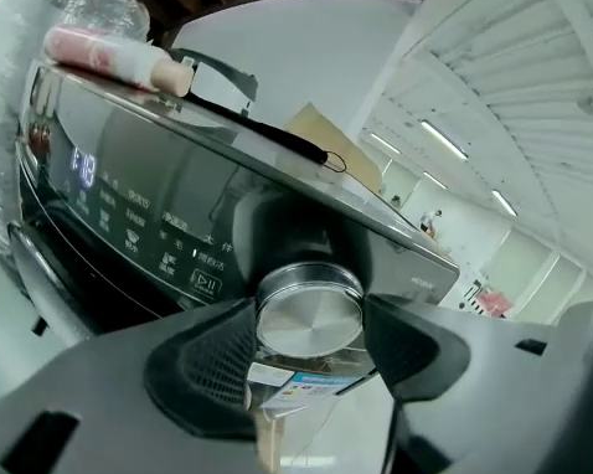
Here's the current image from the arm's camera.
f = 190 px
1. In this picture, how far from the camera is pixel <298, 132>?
The camera is 74.2cm from pixel <298, 132>.
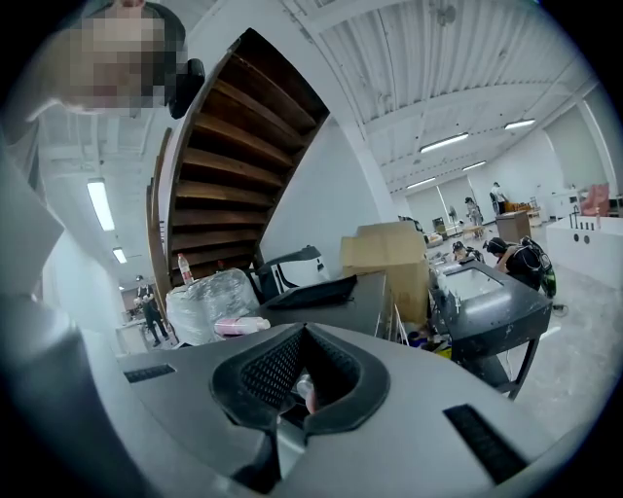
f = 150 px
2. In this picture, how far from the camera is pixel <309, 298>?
The camera is 57.4cm from pixel <309, 298>.
